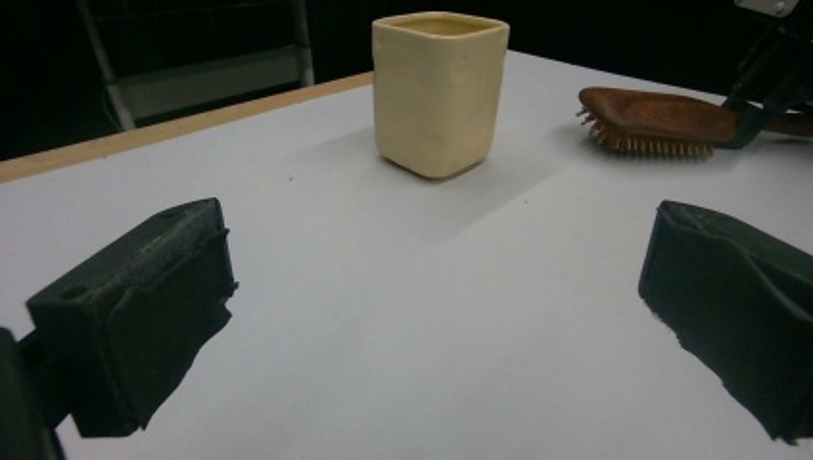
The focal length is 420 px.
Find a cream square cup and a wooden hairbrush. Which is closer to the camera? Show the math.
Cream square cup: pixel (438, 50), depth ~ 27.3 cm
Wooden hairbrush: pixel (652, 123), depth ~ 36.2 cm
Depths: 27.3 < 36.2
Closer: cream square cup
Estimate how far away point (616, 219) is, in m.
0.30
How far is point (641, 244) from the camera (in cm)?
27.9
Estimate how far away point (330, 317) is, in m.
0.22
